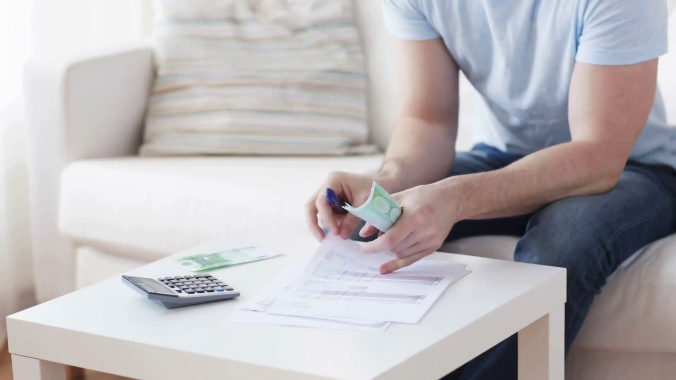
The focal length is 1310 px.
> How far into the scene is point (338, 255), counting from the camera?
1.86 m
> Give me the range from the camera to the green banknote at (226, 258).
1.91 m
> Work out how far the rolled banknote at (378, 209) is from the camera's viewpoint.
1.74 m
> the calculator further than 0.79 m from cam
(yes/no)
yes
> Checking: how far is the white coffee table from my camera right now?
1.55 m
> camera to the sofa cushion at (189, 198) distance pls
2.55 m
